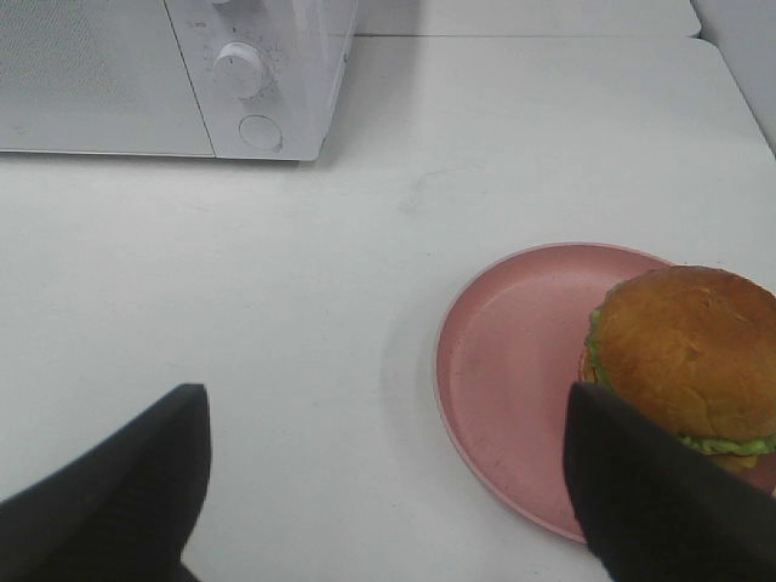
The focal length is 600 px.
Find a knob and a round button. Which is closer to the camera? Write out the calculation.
Knob: at (240, 69), depth: about 44.9 cm
Round button: at (260, 132), depth: about 51.0 cm
Compare the depths: 44.9 < 51.0
Answer: knob
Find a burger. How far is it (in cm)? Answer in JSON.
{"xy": [680, 342], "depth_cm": 30.5}
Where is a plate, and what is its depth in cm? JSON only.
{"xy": [513, 332], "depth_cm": 41.3}
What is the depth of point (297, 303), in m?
0.45
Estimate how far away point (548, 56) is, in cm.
64.7
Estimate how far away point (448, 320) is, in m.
0.40
